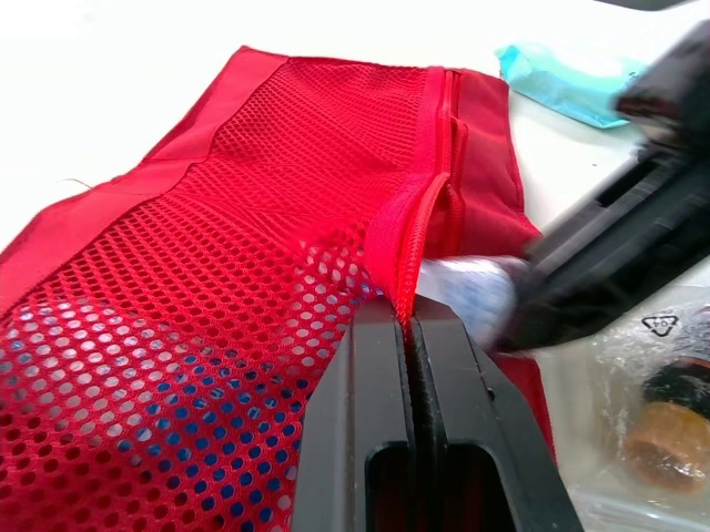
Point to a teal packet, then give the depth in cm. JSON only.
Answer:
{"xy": [566, 90], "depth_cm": 26.1}

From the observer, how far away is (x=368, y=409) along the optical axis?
2.41 inches

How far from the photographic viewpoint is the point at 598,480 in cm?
12.6

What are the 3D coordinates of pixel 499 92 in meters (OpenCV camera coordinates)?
(0.092, -0.111, 0.275)

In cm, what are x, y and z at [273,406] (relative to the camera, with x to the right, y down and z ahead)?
(-2.0, 3.4, 10.7)

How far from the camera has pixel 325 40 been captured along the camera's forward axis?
361 millimetres

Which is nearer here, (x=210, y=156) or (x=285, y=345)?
(x=285, y=345)

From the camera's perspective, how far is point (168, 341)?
0.12 m

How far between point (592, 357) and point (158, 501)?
0.459 feet

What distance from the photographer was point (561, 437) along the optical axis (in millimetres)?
133

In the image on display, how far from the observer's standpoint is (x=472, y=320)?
0.391 feet

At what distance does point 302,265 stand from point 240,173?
0.08 metres

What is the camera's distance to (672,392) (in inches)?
5.43

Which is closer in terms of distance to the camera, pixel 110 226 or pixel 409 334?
pixel 409 334

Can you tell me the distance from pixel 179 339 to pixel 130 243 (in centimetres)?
5.4

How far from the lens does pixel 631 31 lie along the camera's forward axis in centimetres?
37.6

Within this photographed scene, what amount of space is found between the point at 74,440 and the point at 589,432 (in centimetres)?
14.3
